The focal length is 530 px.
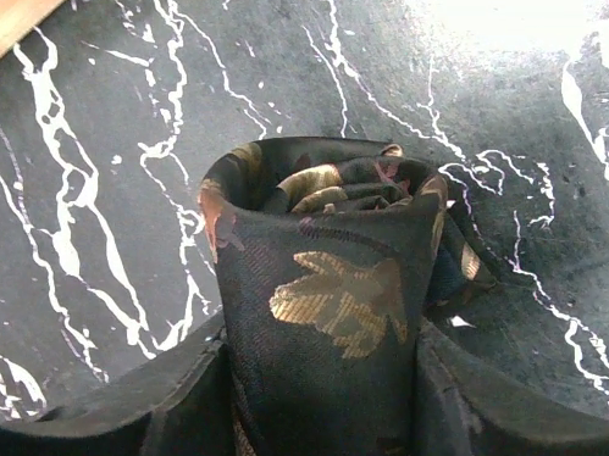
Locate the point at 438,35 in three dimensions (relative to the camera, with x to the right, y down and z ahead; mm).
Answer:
(42, -60, 165)

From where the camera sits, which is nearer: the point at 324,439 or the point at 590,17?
the point at 324,439

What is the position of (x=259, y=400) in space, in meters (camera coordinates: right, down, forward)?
(-0.009, 0.036, 0.108)

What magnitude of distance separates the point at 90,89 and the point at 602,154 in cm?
19.1

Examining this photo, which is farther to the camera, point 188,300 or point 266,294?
point 188,300

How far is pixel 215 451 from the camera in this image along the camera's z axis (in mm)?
107

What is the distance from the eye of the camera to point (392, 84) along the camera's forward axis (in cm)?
17.4

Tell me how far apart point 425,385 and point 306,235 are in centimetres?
4.0

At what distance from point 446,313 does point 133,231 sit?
136mm

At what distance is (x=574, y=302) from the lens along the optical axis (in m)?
0.168

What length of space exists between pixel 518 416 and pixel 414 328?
42 mm

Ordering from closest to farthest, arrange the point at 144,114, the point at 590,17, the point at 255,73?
the point at 590,17 < the point at 255,73 < the point at 144,114

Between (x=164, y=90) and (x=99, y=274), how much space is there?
3.64 inches

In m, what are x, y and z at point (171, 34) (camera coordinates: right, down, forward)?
(-0.049, -0.071, 0.201)

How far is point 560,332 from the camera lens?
172 millimetres

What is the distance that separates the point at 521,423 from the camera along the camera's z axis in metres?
0.065

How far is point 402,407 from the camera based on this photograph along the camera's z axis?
0.113 metres

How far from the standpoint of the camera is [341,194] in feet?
0.447

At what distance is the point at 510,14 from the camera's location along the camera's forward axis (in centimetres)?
15.6

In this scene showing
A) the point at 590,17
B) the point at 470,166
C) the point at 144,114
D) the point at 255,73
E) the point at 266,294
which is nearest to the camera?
the point at 266,294

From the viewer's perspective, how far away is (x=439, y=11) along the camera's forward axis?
0.536 feet

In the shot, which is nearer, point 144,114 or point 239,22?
point 239,22

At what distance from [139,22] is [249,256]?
0.144 metres
